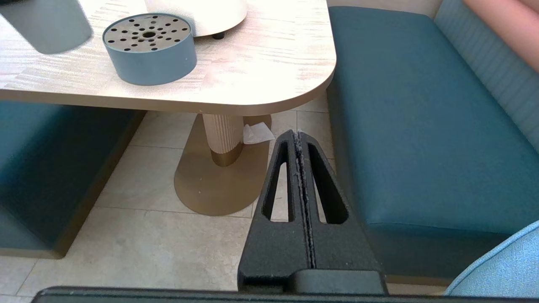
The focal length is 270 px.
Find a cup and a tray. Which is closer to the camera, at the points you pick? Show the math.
Cup: at (46, 25), depth: about 26.0 cm
Tray: at (149, 49), depth: about 34.8 cm
Depths: 26.0 < 34.8
Closer: cup
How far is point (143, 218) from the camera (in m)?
1.03
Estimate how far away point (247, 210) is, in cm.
105.1
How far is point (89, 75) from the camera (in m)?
0.38
